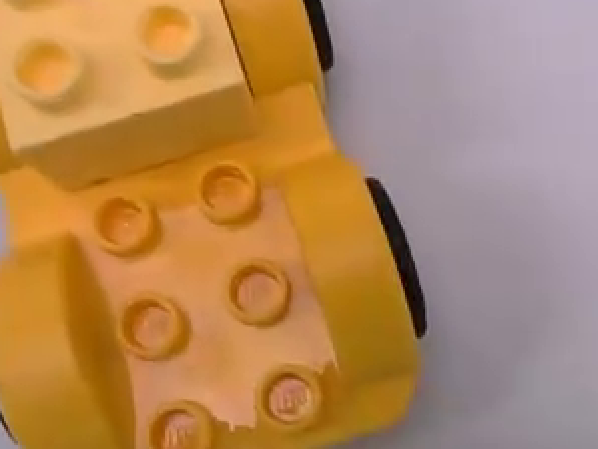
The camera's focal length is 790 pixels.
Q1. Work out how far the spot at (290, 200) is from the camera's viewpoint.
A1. about 109 mm

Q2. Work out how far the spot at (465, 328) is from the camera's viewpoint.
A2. about 131 mm

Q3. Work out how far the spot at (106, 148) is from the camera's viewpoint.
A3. about 112 mm

